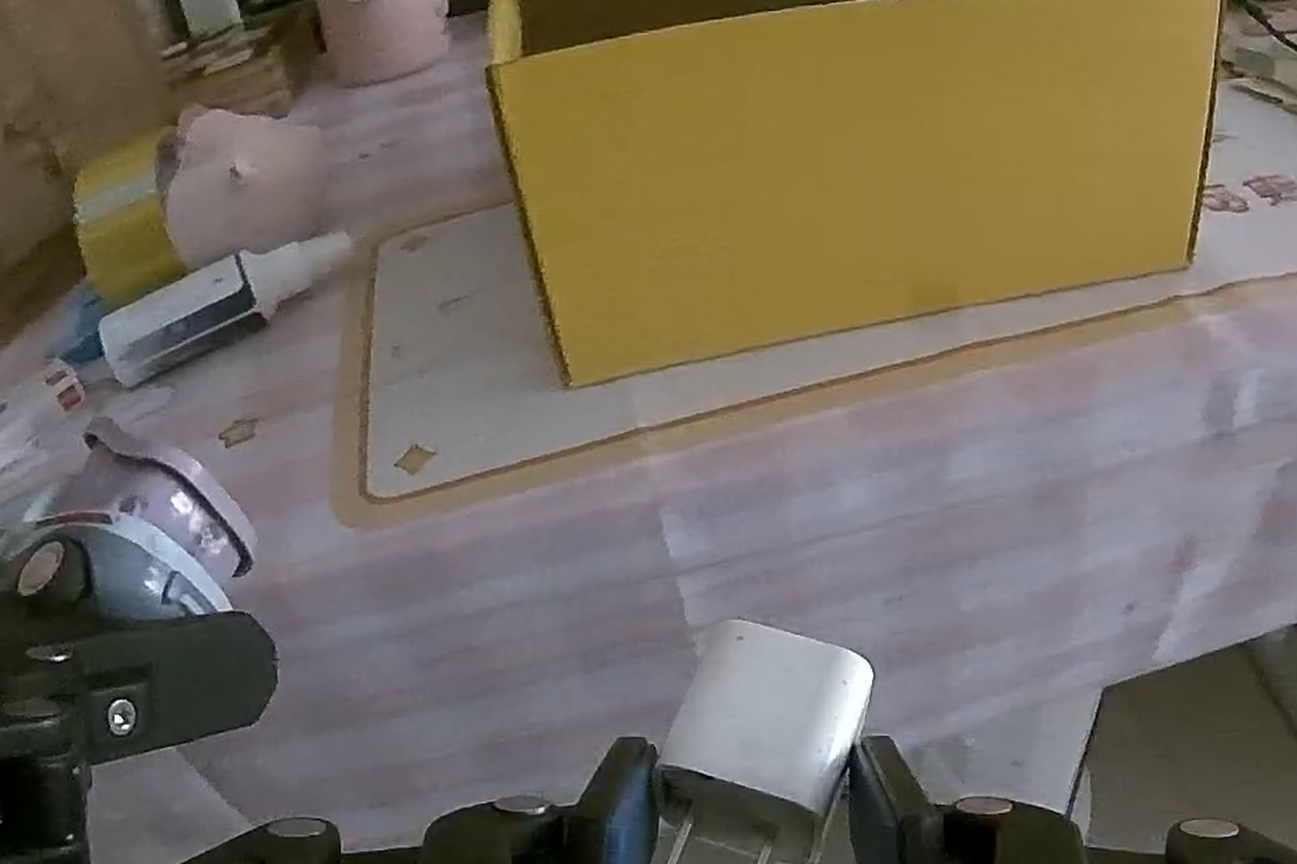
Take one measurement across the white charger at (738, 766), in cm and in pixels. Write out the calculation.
Real span ~ 2.5 cm
Endpoints: (664, 741), (835, 800)
Span in the image = sqrt((835 - 664)**2 + (800 - 741)**2) = 181 px
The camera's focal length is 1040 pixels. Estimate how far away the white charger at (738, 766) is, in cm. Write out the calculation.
Distance from the camera = focal length * real span / span in the image = 1040 * 2.5 / 181 = 14.4 cm
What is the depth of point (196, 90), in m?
0.579
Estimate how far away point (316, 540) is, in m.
0.311
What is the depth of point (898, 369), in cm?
33.9
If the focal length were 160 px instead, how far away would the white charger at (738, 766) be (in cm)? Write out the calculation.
Distance from the camera = focal length * real span / span in the image = 160 * 2.5 / 181 = 2.2 cm
